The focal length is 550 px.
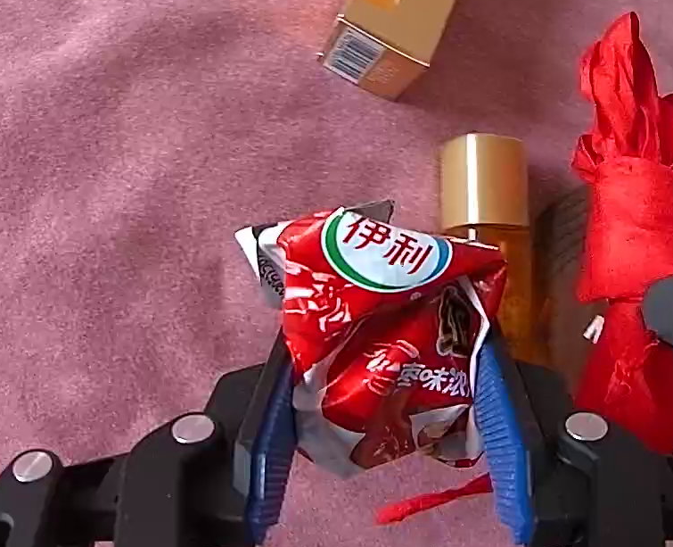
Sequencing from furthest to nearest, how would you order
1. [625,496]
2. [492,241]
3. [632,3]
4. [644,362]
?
[632,3] → [492,241] → [644,362] → [625,496]

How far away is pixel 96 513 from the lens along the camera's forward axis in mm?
70

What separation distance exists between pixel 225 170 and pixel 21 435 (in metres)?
0.124

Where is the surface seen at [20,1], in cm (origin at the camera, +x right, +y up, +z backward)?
(-12.4, 9.7, -16.6)

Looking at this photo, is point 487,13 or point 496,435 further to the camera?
point 487,13

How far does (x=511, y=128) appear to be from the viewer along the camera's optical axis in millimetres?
228

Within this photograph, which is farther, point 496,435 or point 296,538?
point 296,538

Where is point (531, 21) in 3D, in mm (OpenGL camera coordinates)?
(94, 121, -234)

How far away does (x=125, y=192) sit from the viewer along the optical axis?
180 mm

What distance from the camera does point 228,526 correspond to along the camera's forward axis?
0.233ft

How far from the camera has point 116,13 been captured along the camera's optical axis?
177 mm

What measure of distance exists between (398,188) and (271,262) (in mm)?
118

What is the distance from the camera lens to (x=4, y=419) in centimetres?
16.7

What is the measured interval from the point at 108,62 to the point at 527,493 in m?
0.185

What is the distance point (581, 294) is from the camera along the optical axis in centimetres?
16.0

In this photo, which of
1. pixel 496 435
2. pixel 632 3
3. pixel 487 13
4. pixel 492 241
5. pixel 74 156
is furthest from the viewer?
pixel 632 3

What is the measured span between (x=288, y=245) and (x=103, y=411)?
0.404ft

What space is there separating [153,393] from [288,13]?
151 millimetres

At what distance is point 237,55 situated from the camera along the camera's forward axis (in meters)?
0.192

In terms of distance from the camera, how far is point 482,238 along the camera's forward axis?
19.6 centimetres

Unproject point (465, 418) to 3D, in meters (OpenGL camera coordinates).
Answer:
(0.026, -0.031, -0.110)

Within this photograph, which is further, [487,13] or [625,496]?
[487,13]

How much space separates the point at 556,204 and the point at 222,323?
0.480ft
